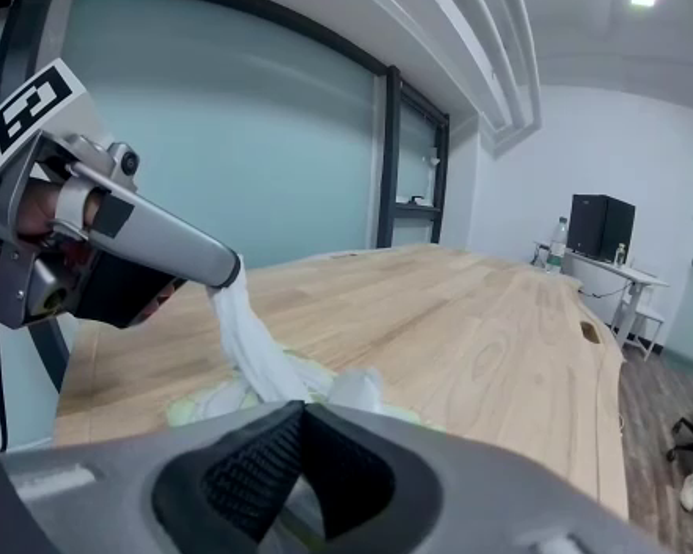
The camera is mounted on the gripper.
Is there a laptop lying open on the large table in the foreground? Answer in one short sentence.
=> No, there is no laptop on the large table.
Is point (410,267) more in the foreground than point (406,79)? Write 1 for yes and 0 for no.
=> 1
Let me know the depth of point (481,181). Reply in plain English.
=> The depth is 209.5 centimetres.
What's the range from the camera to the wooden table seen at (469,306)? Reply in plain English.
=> Around 45.4 centimetres.
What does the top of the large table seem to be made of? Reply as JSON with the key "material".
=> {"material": "wood"}
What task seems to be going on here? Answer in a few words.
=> Handling a soft white item with grippers
